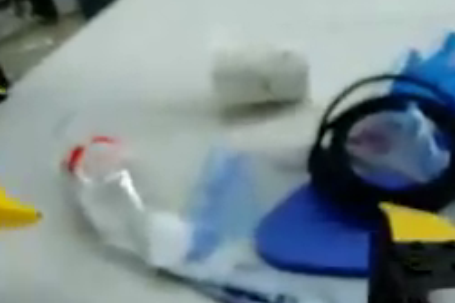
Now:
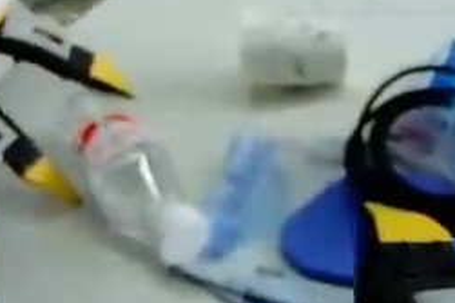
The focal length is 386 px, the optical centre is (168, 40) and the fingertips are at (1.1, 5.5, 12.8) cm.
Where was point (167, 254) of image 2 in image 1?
[154, 259]
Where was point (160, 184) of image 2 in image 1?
[144, 197]
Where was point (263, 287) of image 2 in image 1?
[241, 280]
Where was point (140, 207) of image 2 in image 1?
[127, 218]
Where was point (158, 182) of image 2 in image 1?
[142, 195]
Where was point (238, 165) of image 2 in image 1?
[213, 176]
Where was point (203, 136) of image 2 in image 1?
[181, 153]
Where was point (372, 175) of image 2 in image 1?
[332, 176]
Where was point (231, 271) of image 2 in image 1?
[212, 269]
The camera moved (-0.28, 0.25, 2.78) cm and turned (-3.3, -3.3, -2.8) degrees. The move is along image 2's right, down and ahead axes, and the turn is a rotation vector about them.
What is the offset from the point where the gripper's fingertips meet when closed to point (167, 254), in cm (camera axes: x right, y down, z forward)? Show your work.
Same point in image 1: (154, 259)
Lens distortion: too large to triangulate
Estimated depth: about 18.2 cm
Right of the camera: about 0.0 cm
Down from the camera: about 11.4 cm
From the fingertips = (right, down, depth) - fingertips = (0.0, 11.4, 18.2) - (1.1, 5.5, 12.8) = (-1.1, 5.9, 5.4) cm
Between the fingers? no
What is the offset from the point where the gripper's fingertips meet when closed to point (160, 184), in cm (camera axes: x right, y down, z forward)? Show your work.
Same point in image 1: (144, 197)
Lens distortion: too large to triangulate
Estimated depth: about 20.6 cm
Right of the camera: about -0.5 cm
Down from the camera: about 8.1 cm
From the fingertips = (right, down, depth) - fingertips = (-0.5, 8.1, 20.6) - (1.1, 5.5, 12.8) = (-1.6, 2.6, 7.8) cm
Between the fingers? no
